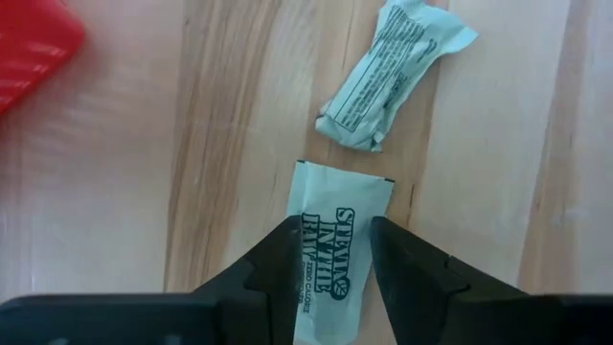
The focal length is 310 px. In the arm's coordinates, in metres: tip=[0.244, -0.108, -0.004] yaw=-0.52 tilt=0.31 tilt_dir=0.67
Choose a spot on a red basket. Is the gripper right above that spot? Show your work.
Red basket: at (41, 30)
Spot straight below the gripper: (337, 229)
Error right in the picture: about -0.086 m
Error up in the picture: about 0.061 m
Picture right, in the arm's axes = (cos(yaw), sin(yaw)) = (cos(-0.52), sin(-0.52)) = (0.868, -0.497)
Picture up, in the arm's axes = (-sin(yaw), cos(yaw)) = (0.497, 0.868)
Move = error right * picture right + error up * picture up = -0.086 * (0.868, -0.497) + 0.061 * (0.497, 0.868) = (-0.044, 0.096) m
Target = tip + move = (0.244, -0.108) + (-0.044, 0.096) = (0.200, -0.012) m
Length of the move = sqrt((-0.044)^2 + 0.096^2) = 0.106 m
Lined up (within 0.02 m)? 0.106 >= 0.02, so no
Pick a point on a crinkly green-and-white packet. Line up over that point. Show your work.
Crinkly green-and-white packet: at (420, 34)
Spot straight below the gripper: (337, 229)
Error right in the picture: about 0.024 m
Error up in the picture: about 0.063 m
Picture right, in the arm's axes = (cos(yaw), sin(yaw)) = (cos(-0.52), sin(-0.52)) = (0.868, -0.497)
Picture up, in the arm's axes = (-sin(yaw), cos(yaw)) = (0.497, 0.868)
Move = error right * picture right + error up * picture up = 0.024 * (0.868, -0.497) + 0.063 * (0.497, 0.868) = (0.052, 0.043) m
Target = tip + move = (0.244, -0.108) + (0.052, 0.043) = (0.296, -0.065) m
Length of the move = sqrt(0.052^2 + 0.043^2) = 0.067 m
Lined up before the move (within 0.02 m)? 0.067 >= 0.02, so no
